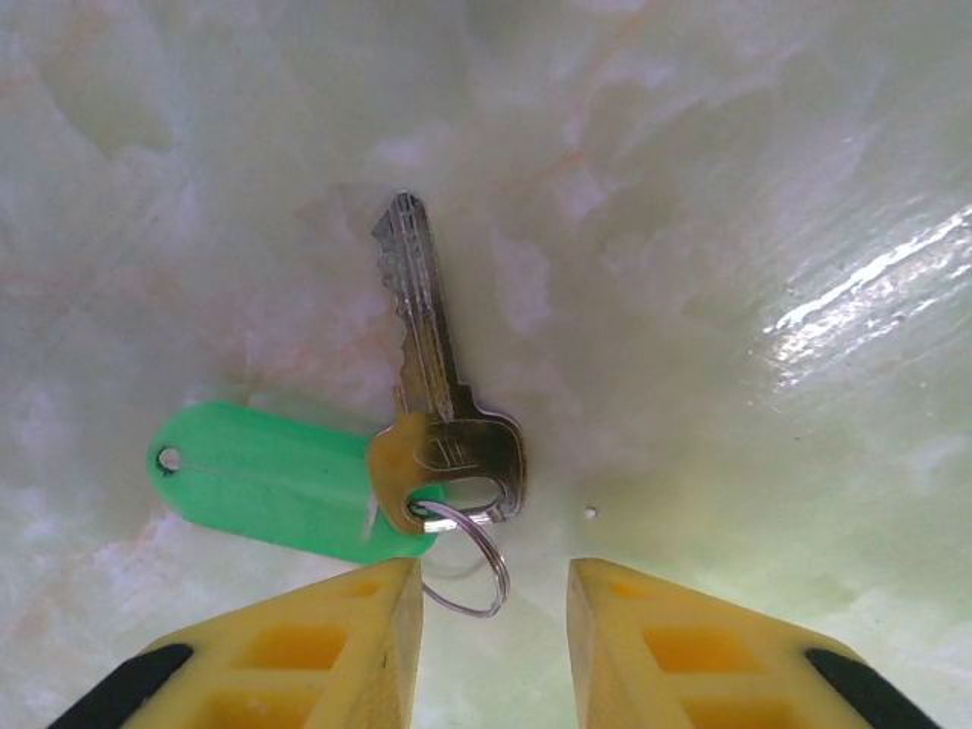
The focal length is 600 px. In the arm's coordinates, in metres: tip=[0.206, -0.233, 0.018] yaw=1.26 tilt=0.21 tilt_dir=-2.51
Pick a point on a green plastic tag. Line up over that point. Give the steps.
Green plastic tag: pixel (245, 471)
Going straight down, the gripper lands at: (499, 527)
Offset right in the image ≈ -0.043 m
Offset up in the image ≈ 0.008 m
Image right, in the arm's axes = (cos(yaw), sin(yaw)) = (cos(1.26), sin(1.26)) = (0.306, 0.952)
Image up, in the arm's axes = (-sin(yaw), cos(yaw)) = (-0.952, 0.306)
Move = offset right × image right + offset up × image up = -0.043 × (0.306, 0.952) + 0.008 × (-0.952, 0.306) = (-0.021, -0.038) m
Target = tip + move = (0.206, -0.233) + (-0.021, -0.038) = (0.185, -0.271) m
Distance to move = √((-0.021)² + (-0.038)²) = 0.043 m
Lined up before moving (within 0.02 m)? 0.043 ≥ 0.02, so no
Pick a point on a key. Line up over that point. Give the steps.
Key: pixel (444, 441)
Going straight down, the gripper lands at: (499, 527)
Offset right in the image ≈ -0.009 m
Offset up in the image ≈ 0.017 m
Image right, in the arm's axes = (cos(yaw), sin(yaw)) = (cos(1.26), sin(1.26)) = (0.306, 0.952)
Image up, in the arm's axes = (-sin(yaw), cos(yaw)) = (-0.952, 0.306)
Move = offset right × image right + offset up × image up = -0.009 × (0.306, 0.952) + 0.017 × (-0.952, 0.306) = (-0.019, -0.003) m
Target = tip + move = (0.206, -0.233) + (-0.019, -0.003) = (0.187, -0.236) m
Distance to move = √((-0.019)² + (-0.003)²) = 0.019 m
Lined up before moving (within 0.02 m)? 0.019 < 0.02, so yes
